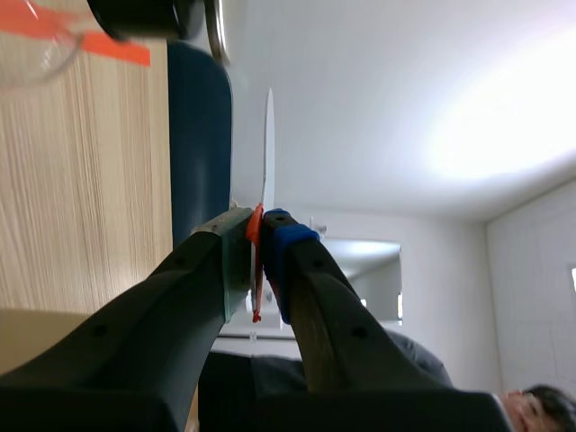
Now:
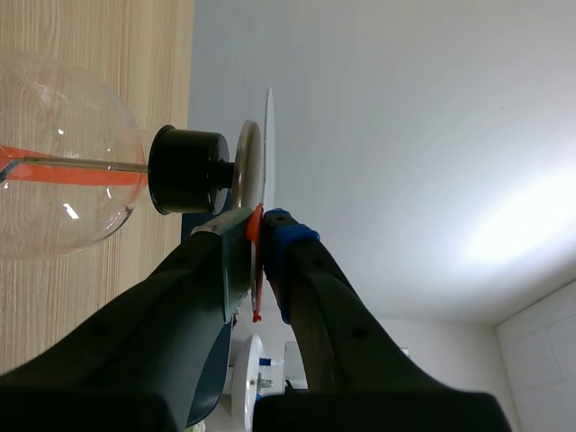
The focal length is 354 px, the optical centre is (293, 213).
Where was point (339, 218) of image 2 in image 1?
[340, 112]
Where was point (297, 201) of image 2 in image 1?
[295, 92]
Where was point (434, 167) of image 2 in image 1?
[447, 55]
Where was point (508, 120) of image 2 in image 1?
out of view
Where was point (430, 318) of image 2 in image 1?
[424, 216]
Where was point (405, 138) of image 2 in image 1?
[419, 17]
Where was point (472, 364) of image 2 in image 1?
[459, 258]
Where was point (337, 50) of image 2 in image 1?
out of view
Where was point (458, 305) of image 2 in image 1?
[452, 204]
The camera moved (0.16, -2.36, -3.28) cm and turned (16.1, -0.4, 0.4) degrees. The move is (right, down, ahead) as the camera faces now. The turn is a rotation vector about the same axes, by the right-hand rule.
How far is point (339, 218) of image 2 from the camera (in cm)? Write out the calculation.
In image 1: (340, 112)
Lens distortion: small
Without the rotation = (340, 112) rotated by (-16.1, 0.4, -0.4) degrees = (340, 214)
Parallax in y = 214 - 218 = -4 px, too small to triangulate
Depth by eye ≈ 170.5 cm
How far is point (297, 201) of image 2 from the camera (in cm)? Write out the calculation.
In image 1: (295, 92)
Lens distortion: small
Without the rotation = (295, 92) rotated by (-16.1, 0.4, -0.4) degrees = (297, 196)
Parallax in y = 196 - 201 = -5 px, too small to triangulate
Depth by eye ≈ 161.1 cm
